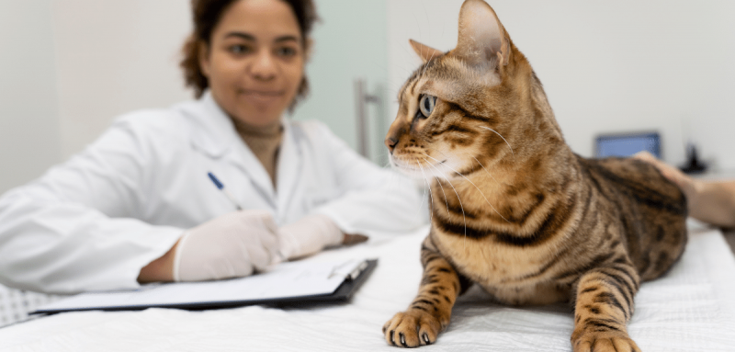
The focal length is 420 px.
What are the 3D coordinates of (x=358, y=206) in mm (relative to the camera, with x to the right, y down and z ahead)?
(-22, 77, 1070)

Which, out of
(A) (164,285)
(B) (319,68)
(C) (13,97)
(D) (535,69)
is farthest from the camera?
(B) (319,68)

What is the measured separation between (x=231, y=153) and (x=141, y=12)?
1085 mm

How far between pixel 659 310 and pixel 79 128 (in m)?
1.69

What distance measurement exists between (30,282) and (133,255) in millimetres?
170

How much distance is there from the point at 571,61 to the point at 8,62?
1.07 meters

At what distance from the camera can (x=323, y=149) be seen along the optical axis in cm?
141

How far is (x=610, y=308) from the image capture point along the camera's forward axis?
1.28 ft

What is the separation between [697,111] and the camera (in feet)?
2.34

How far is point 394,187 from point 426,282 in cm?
72

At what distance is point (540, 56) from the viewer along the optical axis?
0.43 metres

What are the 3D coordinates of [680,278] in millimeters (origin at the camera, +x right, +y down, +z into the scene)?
(426, 140, 572)

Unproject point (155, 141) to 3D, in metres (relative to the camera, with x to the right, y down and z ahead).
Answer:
(-0.51, -0.08, 1.01)

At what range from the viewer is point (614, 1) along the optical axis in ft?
1.26

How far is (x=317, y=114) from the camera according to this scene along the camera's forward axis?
1.97 metres

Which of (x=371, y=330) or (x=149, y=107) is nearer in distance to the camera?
(x=371, y=330)

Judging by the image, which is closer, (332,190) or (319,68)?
(332,190)

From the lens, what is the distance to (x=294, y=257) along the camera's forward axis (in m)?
0.86

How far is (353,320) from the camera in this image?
48 centimetres

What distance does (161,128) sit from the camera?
104 centimetres

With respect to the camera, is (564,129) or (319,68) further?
(319,68)

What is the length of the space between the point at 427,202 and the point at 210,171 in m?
0.65

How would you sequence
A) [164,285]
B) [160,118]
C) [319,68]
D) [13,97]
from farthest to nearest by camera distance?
[319,68]
[160,118]
[13,97]
[164,285]
